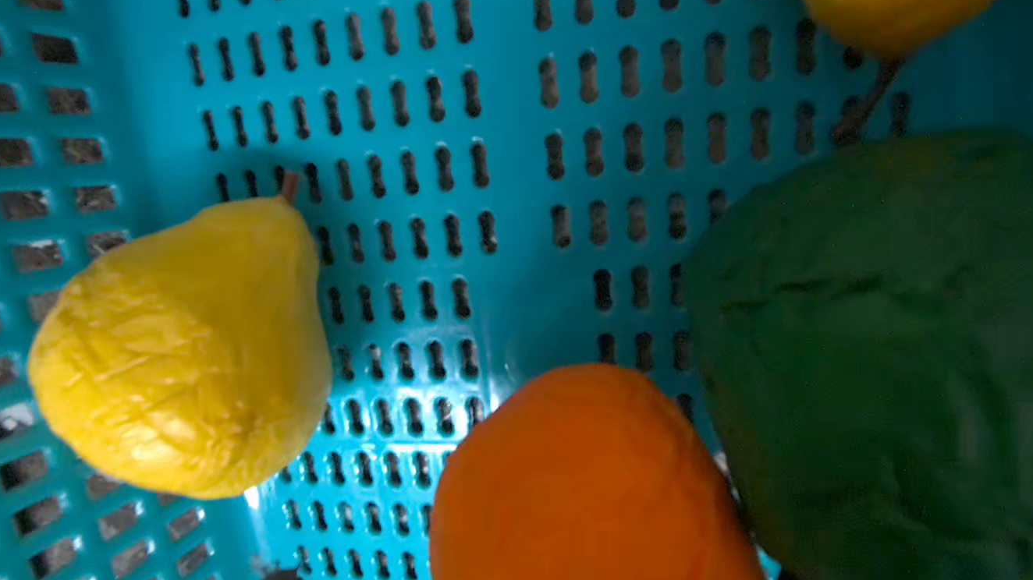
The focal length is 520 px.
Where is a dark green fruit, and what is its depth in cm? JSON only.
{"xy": [946, 368], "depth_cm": 5.7}
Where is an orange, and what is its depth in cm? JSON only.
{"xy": [597, 561], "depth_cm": 7.9}
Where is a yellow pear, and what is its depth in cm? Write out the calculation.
Location: (184, 351)
Opposite edges: (143, 237), (251, 488)
Apparent size = sqrt((251 - 143)^2 + (488 - 237)^2) = 273 px
Actual size: about 5.4 cm
Distance from the camera = focal length * actual size / apparent size = 520 * 5.4 / 273 = 10.3 cm
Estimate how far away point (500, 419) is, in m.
0.10
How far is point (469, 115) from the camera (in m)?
0.12
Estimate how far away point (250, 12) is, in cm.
12.6
